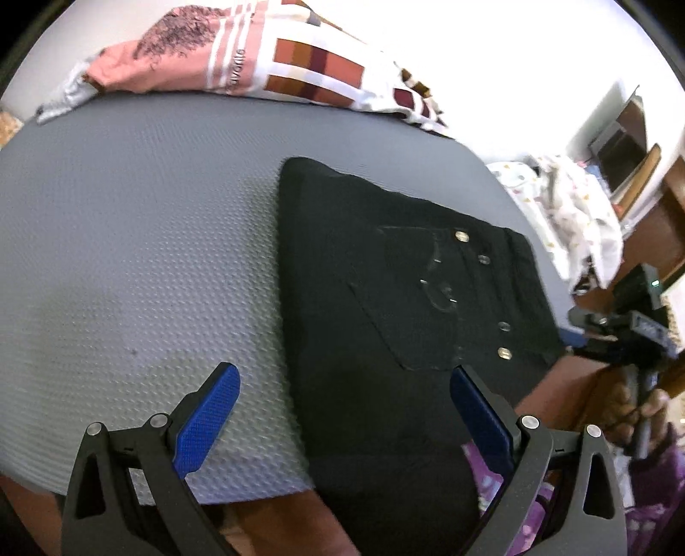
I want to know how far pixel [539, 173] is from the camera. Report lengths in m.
approximately 0.793 meters
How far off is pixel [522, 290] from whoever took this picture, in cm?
approximately 21.4 centimeters
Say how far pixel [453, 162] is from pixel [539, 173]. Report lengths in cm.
approximately 69.6 centimeters
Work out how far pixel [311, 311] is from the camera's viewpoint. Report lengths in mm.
approximately 152 millimeters
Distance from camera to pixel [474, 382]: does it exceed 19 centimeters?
no
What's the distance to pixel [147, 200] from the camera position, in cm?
approximately 17.2 centimeters
